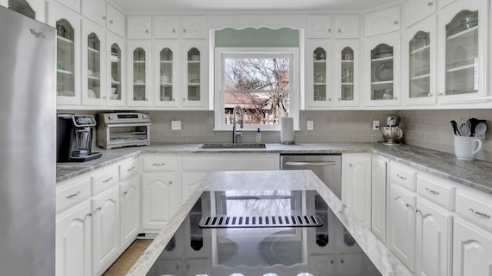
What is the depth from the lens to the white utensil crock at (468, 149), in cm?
202.7
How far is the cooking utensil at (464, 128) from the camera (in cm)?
203.4
